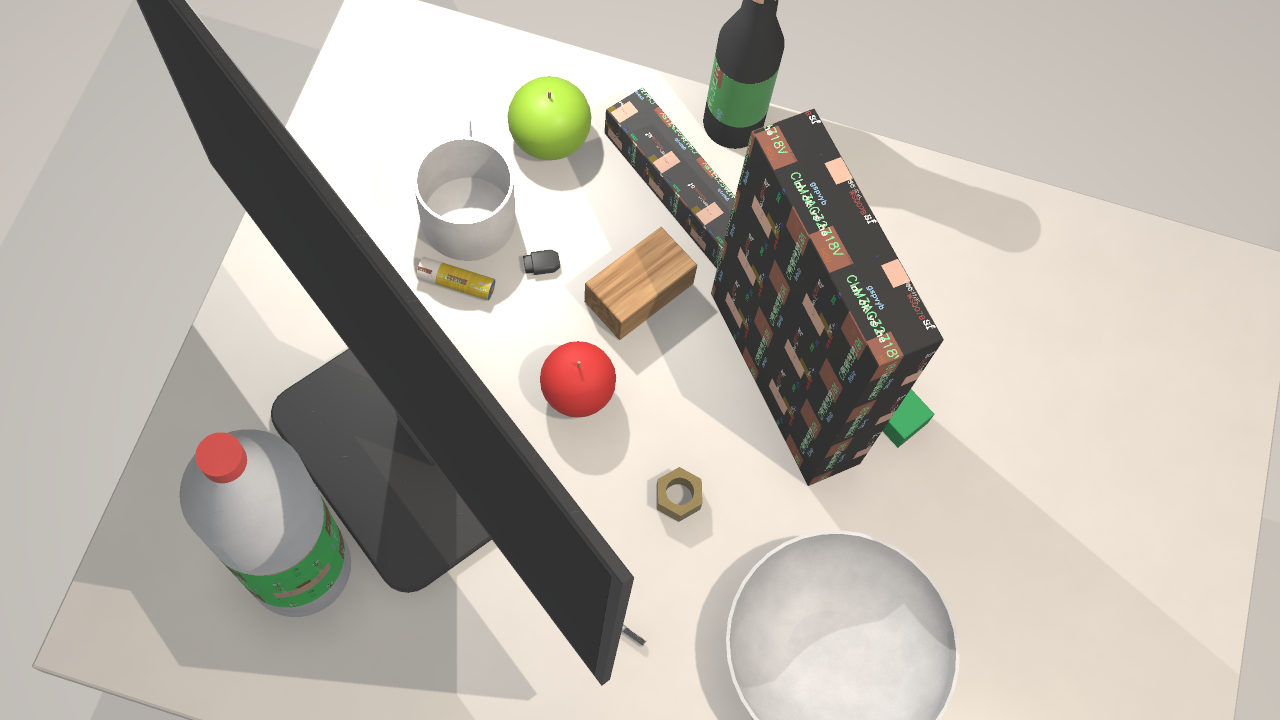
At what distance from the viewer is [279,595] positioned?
43.47 inches

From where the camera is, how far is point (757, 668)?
117.7cm

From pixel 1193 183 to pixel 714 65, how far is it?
3.971 ft

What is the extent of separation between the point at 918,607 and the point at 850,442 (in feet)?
0.515

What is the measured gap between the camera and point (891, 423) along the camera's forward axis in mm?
1250

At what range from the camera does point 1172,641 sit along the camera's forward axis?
47.99 inches

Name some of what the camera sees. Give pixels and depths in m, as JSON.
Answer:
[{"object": "box", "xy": [672, 170], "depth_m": 1.312}, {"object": "battery", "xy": [455, 278], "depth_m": 1.285}]

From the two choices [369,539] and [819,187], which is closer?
[819,187]

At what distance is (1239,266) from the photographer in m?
1.360

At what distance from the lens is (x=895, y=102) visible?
2.221 metres

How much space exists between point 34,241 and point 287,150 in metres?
1.395

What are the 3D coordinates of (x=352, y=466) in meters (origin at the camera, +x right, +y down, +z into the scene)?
(-0.251, 0.093, 1.224)

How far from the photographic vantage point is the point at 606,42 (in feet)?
7.323

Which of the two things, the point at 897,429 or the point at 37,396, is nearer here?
the point at 897,429

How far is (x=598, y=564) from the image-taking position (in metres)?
0.763

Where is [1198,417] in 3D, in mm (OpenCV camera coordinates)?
(517, 53, 1299)

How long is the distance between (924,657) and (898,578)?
69mm

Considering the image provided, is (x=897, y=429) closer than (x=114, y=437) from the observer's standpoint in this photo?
Yes
